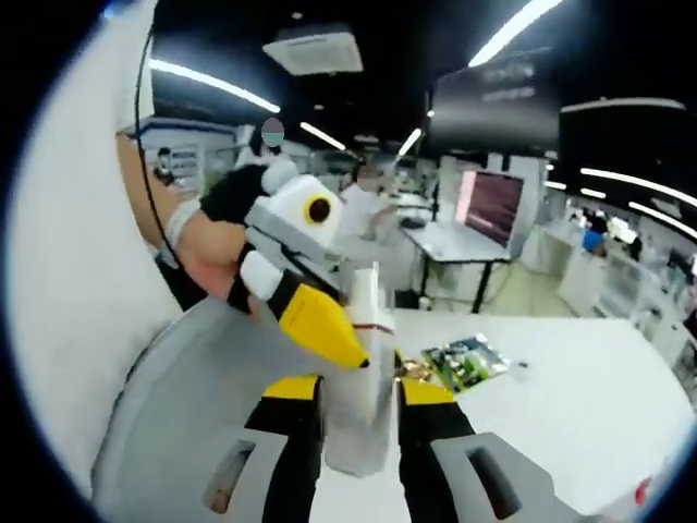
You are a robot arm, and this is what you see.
Of the green sachet seen at [466, 360] and point [243, 133], the camera is farther from point [243, 133].
Of point [214, 265] and point [252, 243], the one farther from the camera is point [214, 265].
Ranking point [335, 440] and point [374, 197] by depth, the farther comes out as point [374, 197].
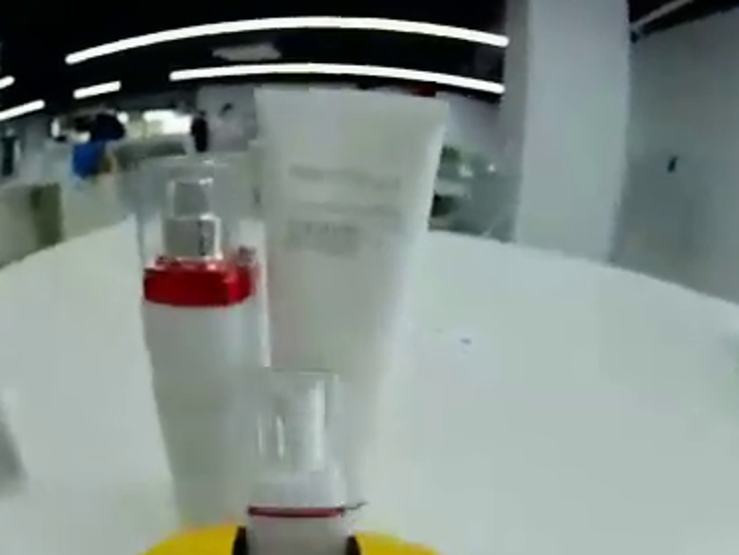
Of the tall white tube seen at [347, 230] and the white table seen at [595, 498], the camera is farther from the white table.
Of point [547, 36] and the red collar seen at [199, 284], the one farther from the camera is point [547, 36].
Ranking point [484, 405] and point [319, 60] by depth, the farther comes out as point [319, 60].
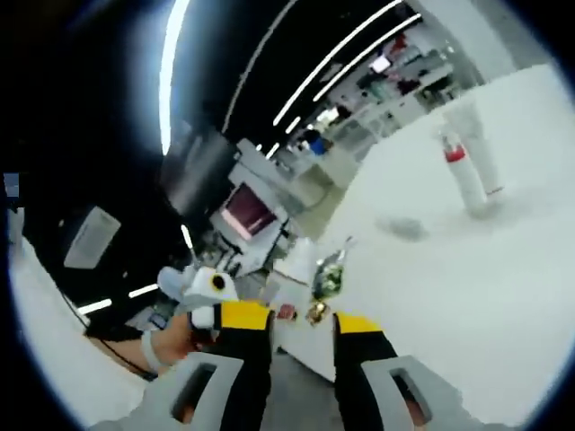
Of point [273, 244] and point [328, 65], the camera is farther from point [328, 65].
Of point [385, 149] and point [343, 210], the one farther from the camera is point [385, 149].
Ranking point [318, 180] and point [191, 221] by depth, the farther comes out as point [318, 180].
